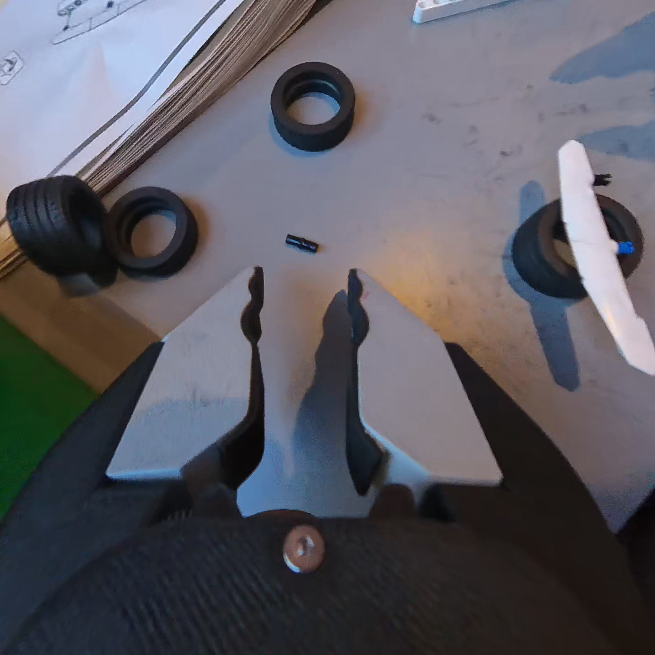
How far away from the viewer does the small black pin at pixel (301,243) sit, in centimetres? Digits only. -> 16.9
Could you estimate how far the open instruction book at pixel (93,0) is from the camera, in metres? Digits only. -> 0.158
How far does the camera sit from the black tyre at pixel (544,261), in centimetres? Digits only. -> 15.2
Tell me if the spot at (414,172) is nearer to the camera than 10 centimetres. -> No.
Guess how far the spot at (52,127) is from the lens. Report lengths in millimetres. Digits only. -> 158
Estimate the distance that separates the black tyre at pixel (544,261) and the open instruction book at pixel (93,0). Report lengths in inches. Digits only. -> 9.9
